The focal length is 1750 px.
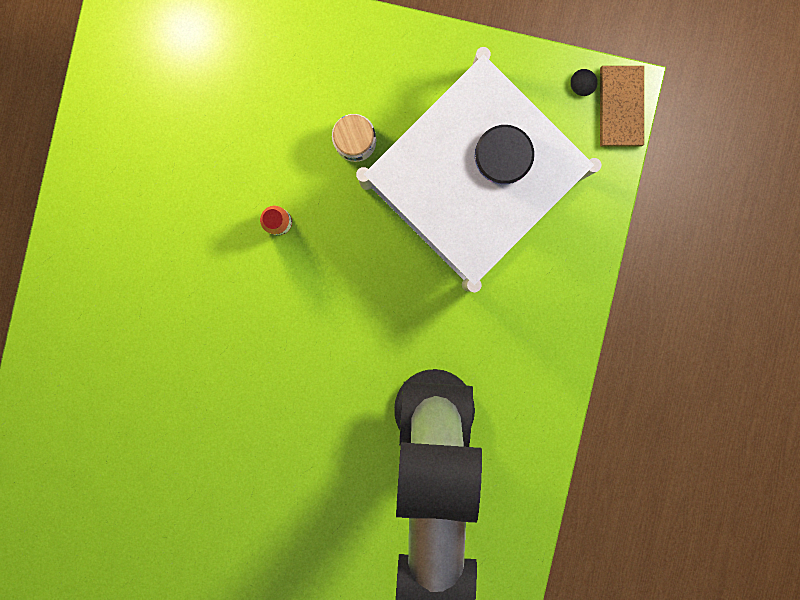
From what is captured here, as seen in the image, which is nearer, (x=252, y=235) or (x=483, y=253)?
(x=483, y=253)

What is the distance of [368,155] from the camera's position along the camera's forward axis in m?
2.747

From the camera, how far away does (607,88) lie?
2747mm

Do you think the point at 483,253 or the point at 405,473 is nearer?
the point at 405,473

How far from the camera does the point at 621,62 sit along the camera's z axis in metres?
2.781

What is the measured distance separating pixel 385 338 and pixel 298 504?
29.8 centimetres

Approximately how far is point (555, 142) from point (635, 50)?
1050mm

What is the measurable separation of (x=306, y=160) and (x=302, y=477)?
1.653 feet

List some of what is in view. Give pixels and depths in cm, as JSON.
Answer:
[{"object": "jar", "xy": [354, 137], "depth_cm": 266.3}, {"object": "ball", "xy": [583, 82], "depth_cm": 273.9}]

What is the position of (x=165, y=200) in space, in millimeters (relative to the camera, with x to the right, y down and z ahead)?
(-372, -158, 2784)

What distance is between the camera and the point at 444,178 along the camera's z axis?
100.44 inches

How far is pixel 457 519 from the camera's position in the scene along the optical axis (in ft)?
7.360

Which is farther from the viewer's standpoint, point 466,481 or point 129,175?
point 129,175

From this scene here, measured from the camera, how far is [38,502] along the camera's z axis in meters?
2.789

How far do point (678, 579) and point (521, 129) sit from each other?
1341mm

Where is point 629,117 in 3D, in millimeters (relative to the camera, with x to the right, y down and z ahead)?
(360, -286, 2747)

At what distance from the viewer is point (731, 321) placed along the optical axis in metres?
3.539

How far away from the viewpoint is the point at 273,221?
8.698ft
